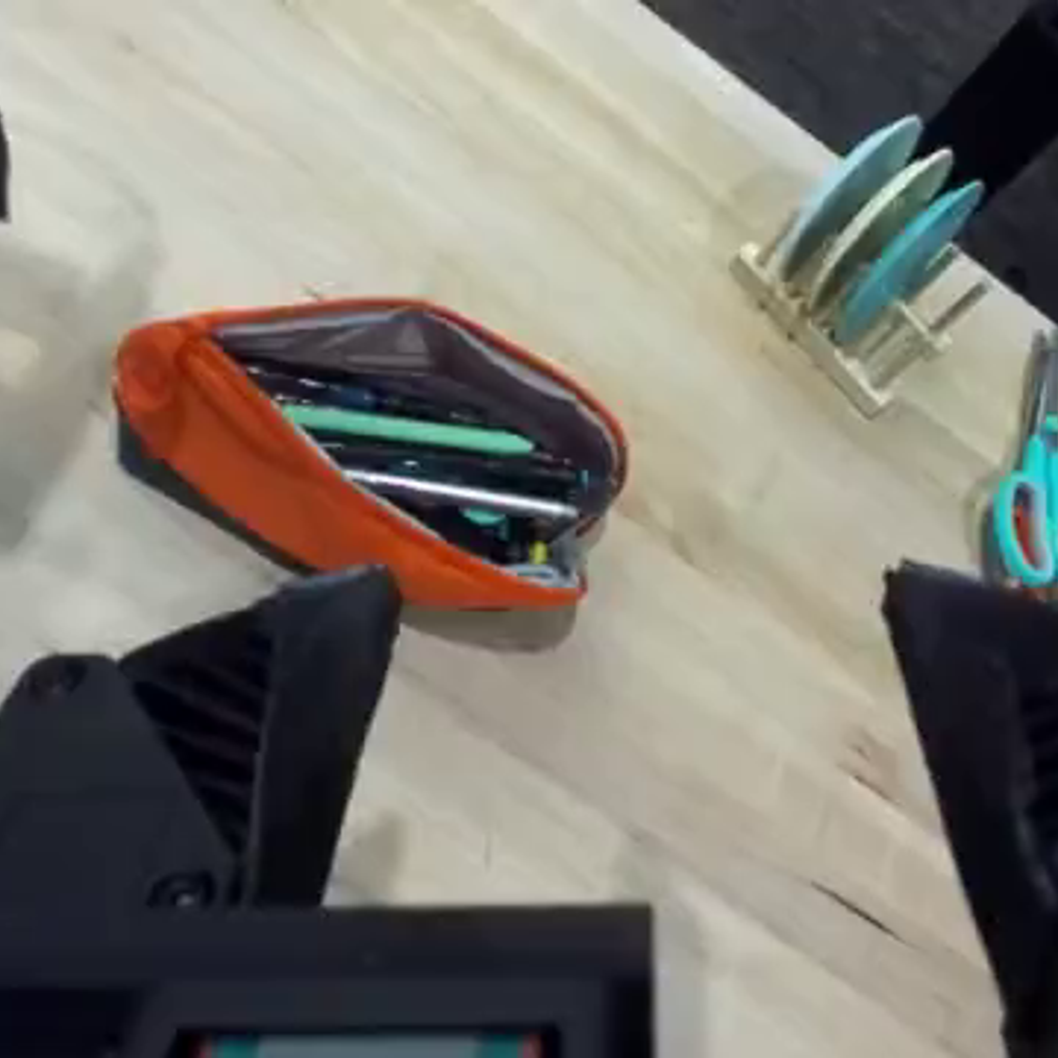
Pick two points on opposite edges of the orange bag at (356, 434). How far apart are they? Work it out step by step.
Physical size ≈ 22.0 cm
Opposite edges: (114, 365), (606, 506)
Size in pixels = √((606 − 114)² + (506 − 365)²) = 512 px
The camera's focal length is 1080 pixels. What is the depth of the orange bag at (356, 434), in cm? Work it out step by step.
Distance from the camera = focal length × physical size / size in pixels = 1080 × 22.0 / 512 = 46.4 cm
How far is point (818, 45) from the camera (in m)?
2.03
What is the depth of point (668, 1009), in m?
0.49
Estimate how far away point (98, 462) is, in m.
0.49
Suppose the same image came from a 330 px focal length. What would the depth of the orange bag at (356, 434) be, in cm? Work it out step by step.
Distance from the camera = focal length × physical size / size in pixels = 330 × 22.0 / 512 = 14.2 cm
